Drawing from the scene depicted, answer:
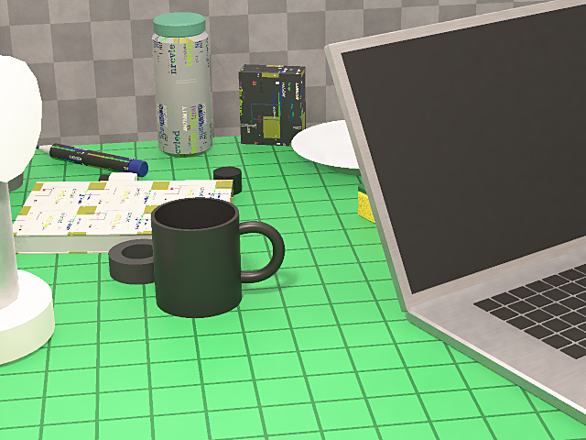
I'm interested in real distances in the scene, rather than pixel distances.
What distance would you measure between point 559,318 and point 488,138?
176mm

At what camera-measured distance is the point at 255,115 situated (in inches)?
54.57

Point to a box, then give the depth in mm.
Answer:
[271, 104], 1377 mm

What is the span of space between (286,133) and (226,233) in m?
0.411

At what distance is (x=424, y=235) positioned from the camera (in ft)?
3.323

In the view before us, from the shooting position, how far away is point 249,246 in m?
1.141

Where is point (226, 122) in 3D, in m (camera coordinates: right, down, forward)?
(-0.093, -0.136, 1.745)

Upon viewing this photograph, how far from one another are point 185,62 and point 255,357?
0.465 m

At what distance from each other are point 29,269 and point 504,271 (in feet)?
1.358

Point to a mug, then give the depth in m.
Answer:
(204, 256), 0.990 m

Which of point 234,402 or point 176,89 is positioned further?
point 176,89

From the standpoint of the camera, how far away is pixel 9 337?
93.3 cm

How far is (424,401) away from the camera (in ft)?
2.903

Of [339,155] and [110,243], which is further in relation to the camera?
[339,155]

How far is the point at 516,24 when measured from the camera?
1.101 m

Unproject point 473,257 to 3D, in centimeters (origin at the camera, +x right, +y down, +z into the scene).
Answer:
(15.0, 3.1, 103.4)

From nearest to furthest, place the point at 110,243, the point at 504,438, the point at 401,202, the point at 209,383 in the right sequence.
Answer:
the point at 504,438
the point at 209,383
the point at 401,202
the point at 110,243

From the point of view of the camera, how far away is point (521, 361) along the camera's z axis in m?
0.912

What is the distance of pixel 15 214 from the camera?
1219mm
